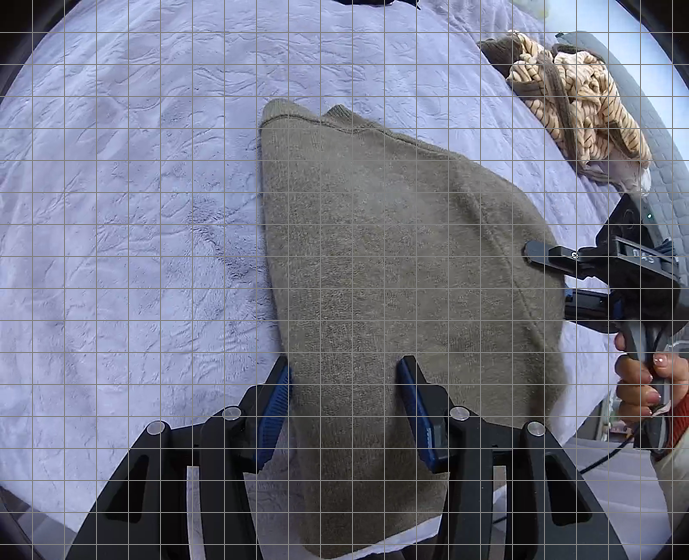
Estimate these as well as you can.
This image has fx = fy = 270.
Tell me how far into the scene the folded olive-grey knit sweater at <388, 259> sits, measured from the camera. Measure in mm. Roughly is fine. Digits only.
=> 147
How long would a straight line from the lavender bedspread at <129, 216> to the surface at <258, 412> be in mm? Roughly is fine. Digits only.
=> 130
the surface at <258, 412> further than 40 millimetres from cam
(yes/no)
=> yes
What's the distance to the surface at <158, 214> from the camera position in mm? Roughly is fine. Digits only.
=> 119
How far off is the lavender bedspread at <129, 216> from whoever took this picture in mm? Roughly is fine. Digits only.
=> 110
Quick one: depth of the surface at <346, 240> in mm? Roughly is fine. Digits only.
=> 141
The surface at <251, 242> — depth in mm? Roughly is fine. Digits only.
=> 139
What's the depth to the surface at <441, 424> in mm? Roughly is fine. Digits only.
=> 72
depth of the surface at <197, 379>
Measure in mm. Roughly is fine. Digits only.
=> 117
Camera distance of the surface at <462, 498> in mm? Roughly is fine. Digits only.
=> 42
